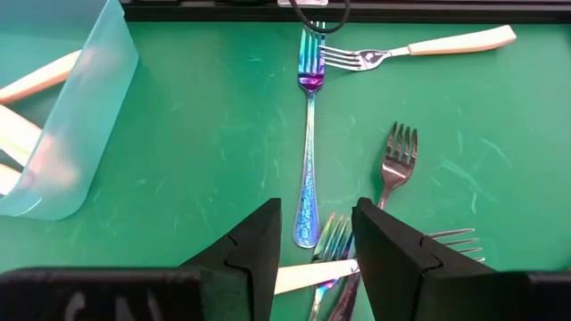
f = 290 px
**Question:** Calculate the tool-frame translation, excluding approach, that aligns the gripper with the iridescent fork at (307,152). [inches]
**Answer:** 0.2 inches right, then 1.0 inches down.

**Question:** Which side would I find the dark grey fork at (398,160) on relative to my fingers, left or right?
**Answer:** Right.

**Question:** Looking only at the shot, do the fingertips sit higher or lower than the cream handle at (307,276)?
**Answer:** Higher.

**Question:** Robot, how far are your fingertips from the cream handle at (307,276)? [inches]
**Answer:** 4.5 inches.

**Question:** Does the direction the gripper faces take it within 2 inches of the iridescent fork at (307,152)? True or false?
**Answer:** True.

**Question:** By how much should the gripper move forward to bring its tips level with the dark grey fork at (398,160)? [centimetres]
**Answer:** 12.6 centimetres.

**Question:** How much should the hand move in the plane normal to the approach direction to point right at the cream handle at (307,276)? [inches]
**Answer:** 0.1 inches right, then 3.7 inches down.

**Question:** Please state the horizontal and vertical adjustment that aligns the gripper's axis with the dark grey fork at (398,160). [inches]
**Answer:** 3.1 inches right, then 1.0 inches down.

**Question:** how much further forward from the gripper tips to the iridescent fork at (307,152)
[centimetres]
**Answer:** 14.0 centimetres.

